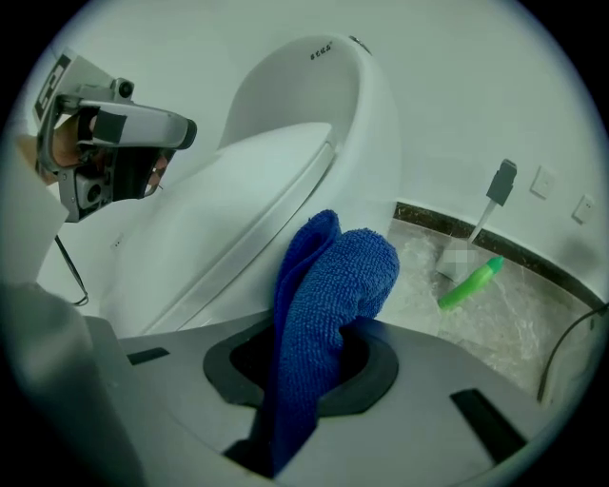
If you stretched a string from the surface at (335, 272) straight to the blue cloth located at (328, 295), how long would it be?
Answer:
1.2 cm
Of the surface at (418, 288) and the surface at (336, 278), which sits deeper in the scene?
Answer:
the surface at (418, 288)
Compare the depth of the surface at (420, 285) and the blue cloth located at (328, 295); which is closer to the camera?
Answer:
the blue cloth located at (328, 295)
